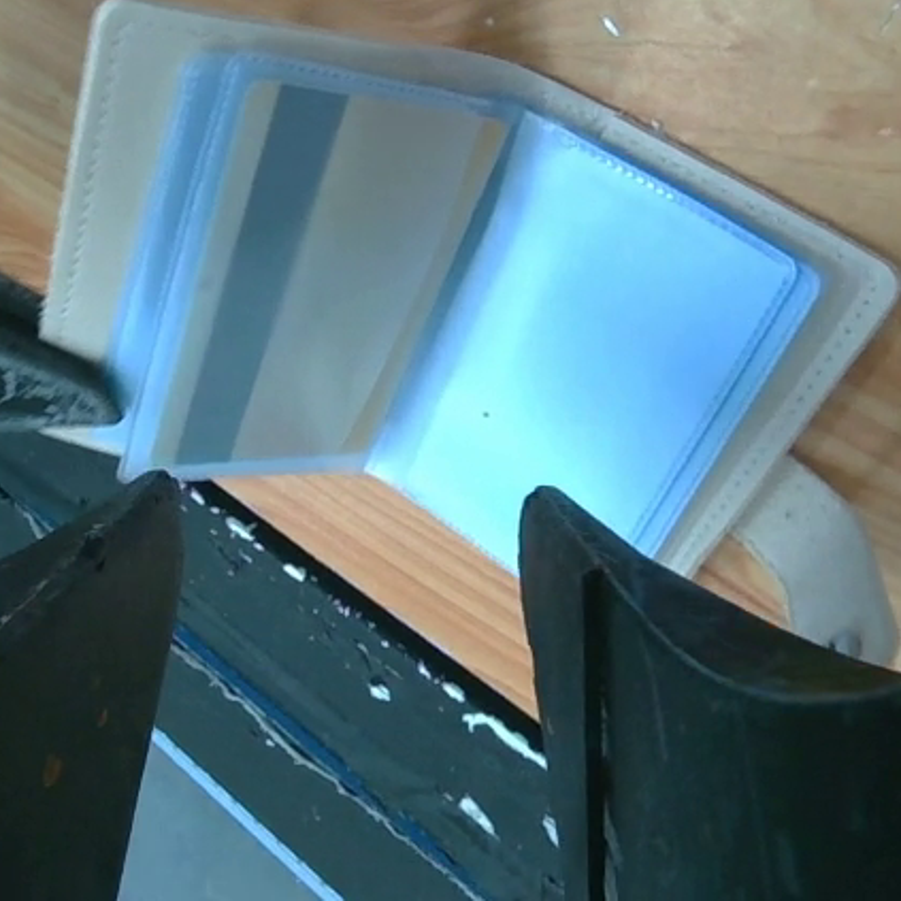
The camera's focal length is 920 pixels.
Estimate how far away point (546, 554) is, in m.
0.124
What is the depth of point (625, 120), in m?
0.167
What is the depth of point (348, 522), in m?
0.251
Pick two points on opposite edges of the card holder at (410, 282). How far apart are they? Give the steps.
True size ~ 13.7 cm
Edges: (65, 206), (824, 393)
Apparent size = sqrt((824 - 65)**2 + (393 - 206)**2) = 782 px
